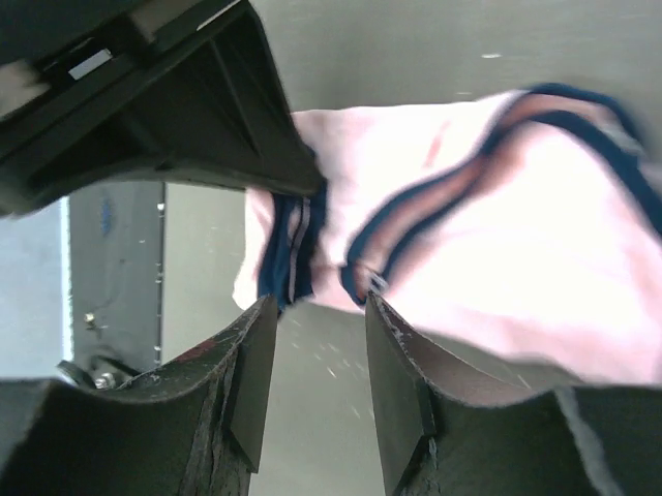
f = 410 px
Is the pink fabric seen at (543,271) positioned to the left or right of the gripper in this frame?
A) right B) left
A
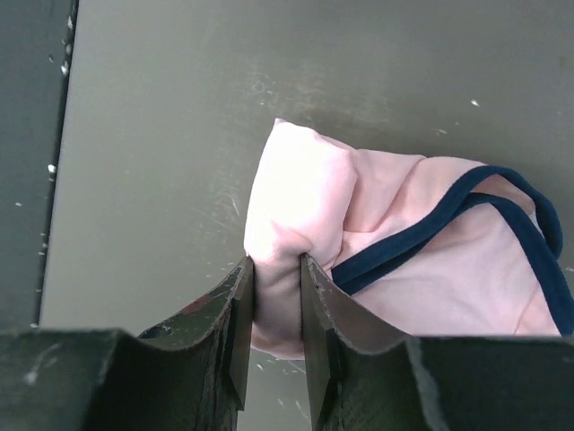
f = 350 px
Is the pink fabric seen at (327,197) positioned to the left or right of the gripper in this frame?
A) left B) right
B
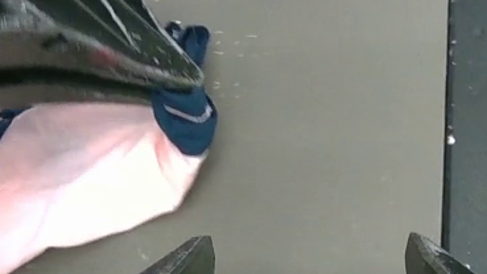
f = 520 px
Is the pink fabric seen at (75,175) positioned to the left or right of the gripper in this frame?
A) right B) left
B
